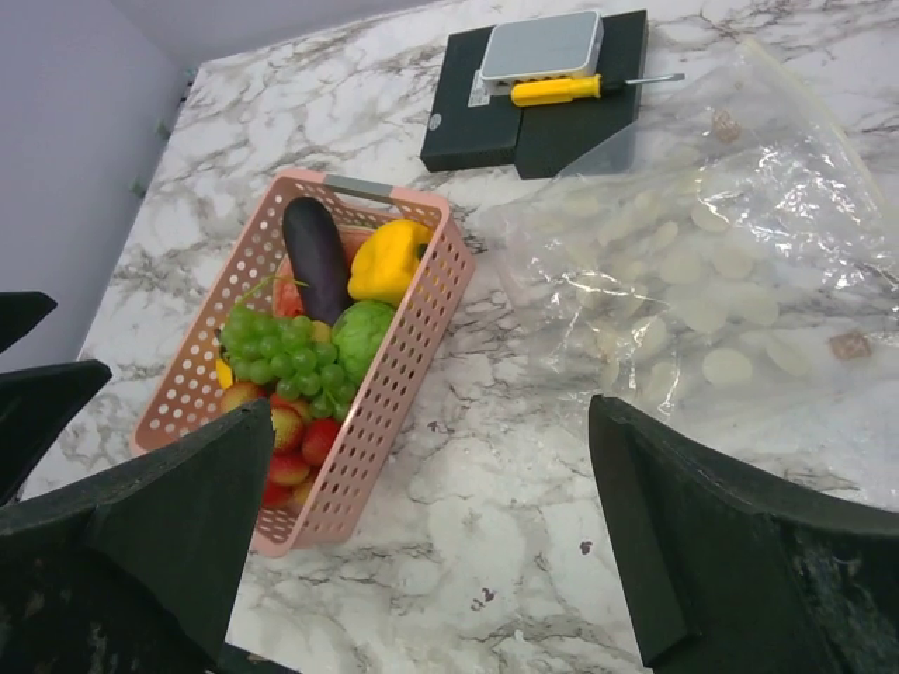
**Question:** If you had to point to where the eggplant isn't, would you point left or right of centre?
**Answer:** right

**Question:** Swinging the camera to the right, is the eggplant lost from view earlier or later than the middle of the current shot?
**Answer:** earlier

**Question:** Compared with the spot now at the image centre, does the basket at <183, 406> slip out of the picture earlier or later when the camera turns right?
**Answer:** earlier

